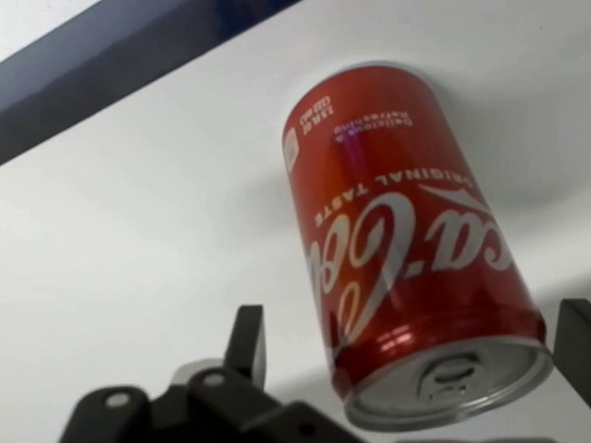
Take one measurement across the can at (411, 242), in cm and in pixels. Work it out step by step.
Actual span ≈ 5.7 cm
Edge pixels: (308, 266), (497, 224)
Span in pixels = √((497 - 308)² + (266 - 224)²) = 194 px
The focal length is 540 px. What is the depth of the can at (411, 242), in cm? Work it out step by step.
Distance = focal length × actual span / span in pixels = 540 × 5.7 / 194 = 15.9 cm
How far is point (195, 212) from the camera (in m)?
0.216
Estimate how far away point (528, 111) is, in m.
0.207
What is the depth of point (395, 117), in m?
0.168
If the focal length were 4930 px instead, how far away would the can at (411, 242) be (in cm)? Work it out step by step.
Distance = focal length × actual span / span in pixels = 4930 × 5.7 / 194 = 144.9 cm
